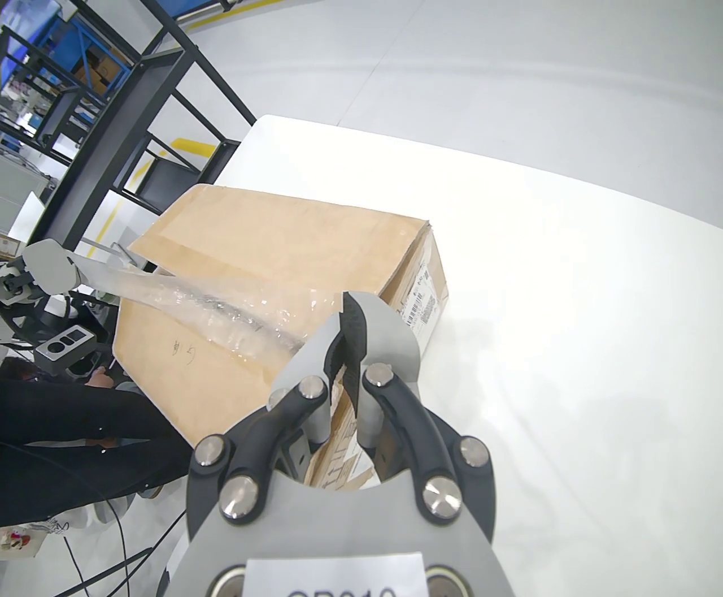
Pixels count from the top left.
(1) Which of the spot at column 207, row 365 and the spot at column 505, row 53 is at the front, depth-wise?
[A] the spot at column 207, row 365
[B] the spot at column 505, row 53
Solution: A
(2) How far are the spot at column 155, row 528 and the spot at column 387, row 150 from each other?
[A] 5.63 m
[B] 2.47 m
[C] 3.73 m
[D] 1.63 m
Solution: D
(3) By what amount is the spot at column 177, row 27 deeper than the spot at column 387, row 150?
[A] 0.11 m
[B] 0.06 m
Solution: A
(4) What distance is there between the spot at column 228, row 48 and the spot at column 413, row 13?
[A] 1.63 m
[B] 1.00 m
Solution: A
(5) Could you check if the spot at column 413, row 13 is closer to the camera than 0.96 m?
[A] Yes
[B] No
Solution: B
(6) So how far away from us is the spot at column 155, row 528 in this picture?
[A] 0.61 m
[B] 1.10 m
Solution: B
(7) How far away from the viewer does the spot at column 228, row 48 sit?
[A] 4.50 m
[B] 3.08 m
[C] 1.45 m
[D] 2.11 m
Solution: D
